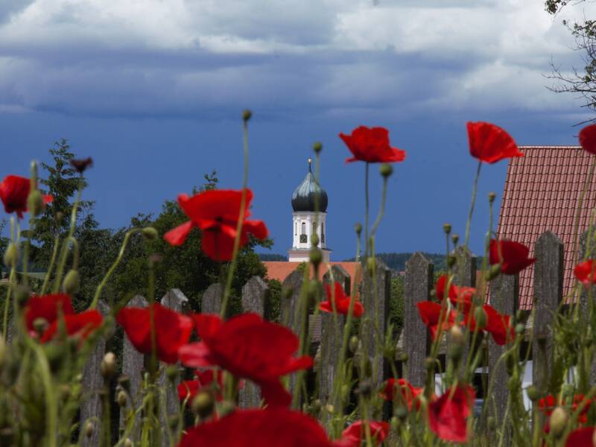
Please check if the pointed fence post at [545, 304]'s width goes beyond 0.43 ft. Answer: no
